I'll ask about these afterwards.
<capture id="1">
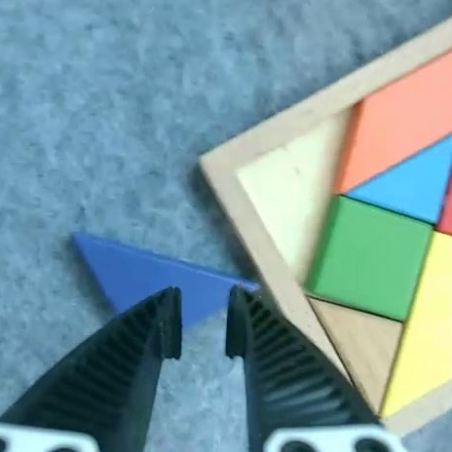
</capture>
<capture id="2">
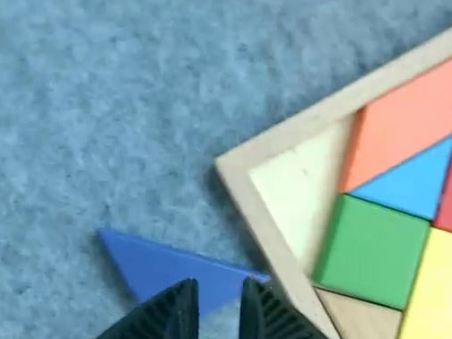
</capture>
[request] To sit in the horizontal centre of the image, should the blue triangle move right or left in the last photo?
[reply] Left.
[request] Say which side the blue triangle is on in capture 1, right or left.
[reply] Right.
